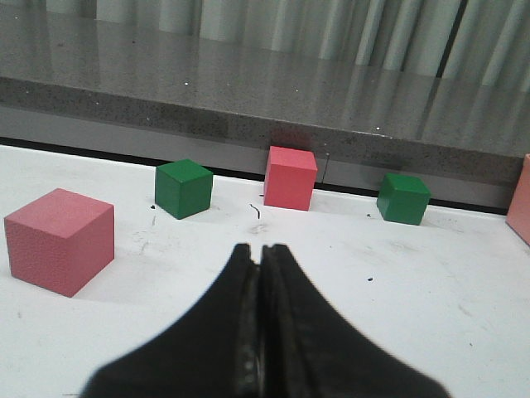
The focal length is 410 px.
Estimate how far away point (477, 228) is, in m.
0.556
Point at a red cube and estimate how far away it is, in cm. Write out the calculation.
Pixel: (291, 167)
Endpoints: (286, 207), (294, 149)
Size in pixels = sqrt((294 - 286)^2 + (207 - 149)^2) = 59 px
True size ≈ 7.8 cm
Depth = focal length * true size / size in pixels = 410 * 7.8 / 59 = 54.2 cm
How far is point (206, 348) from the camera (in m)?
0.065
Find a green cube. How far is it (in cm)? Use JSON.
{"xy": [183, 182], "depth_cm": 44.2}
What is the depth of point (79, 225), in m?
0.325
